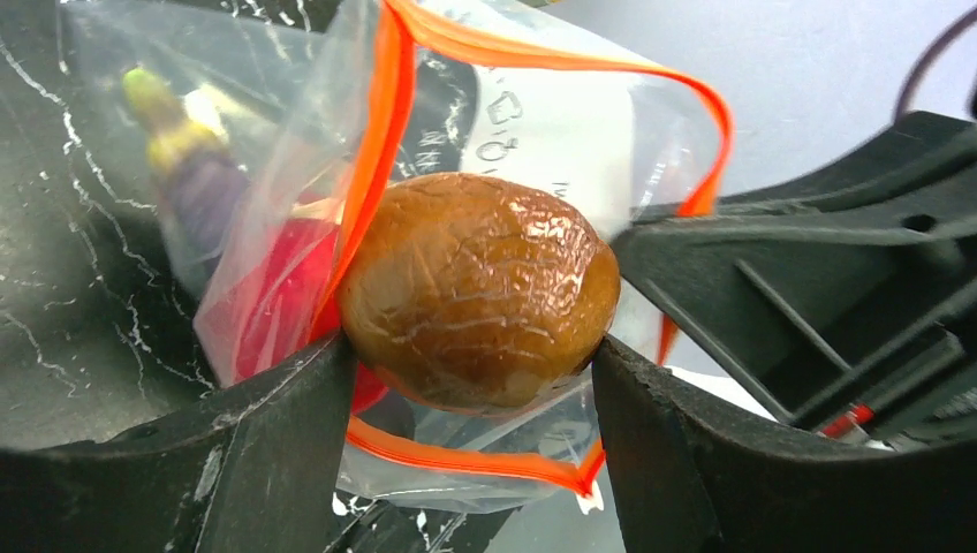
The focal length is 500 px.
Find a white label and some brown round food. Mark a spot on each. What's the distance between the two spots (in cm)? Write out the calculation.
White label: pixel (551, 138), depth ~ 12.7 cm
Brown round food: pixel (479, 290), depth ~ 11.1 cm
Offset across the image ~ 4.3 cm
Depth offset = 12.7 - 11.1 = 1.6 cm
Total distance = sqrt(offset across the image**2 + depth offset**2) = sqrt(4.3**2 + 1.6**2) = 4.6 cm
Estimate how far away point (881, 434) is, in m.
0.146
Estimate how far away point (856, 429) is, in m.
0.144
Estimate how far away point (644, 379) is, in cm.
10.4
